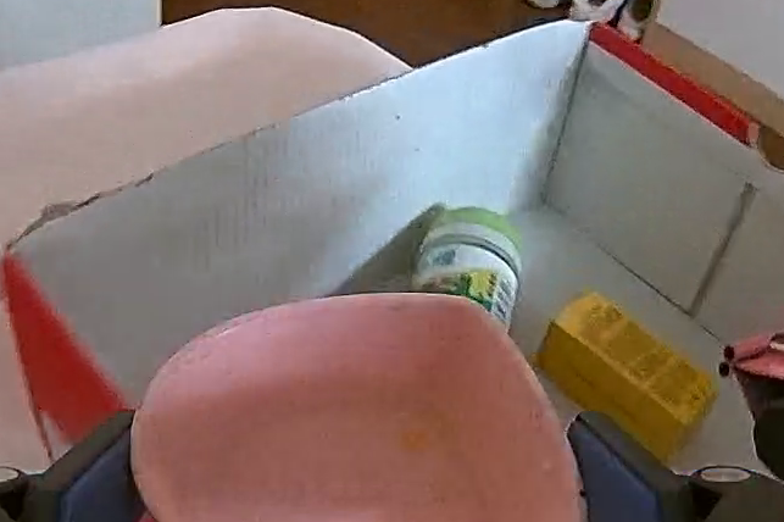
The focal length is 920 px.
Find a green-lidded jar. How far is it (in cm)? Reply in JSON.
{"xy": [470, 257], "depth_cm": 37.0}
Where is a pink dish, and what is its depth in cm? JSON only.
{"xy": [370, 471], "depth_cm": 15.0}
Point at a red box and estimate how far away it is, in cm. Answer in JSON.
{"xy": [77, 349], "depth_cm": 23.2}
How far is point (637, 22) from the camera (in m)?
2.16
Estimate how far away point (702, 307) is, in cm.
41.4
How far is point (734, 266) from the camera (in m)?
0.39
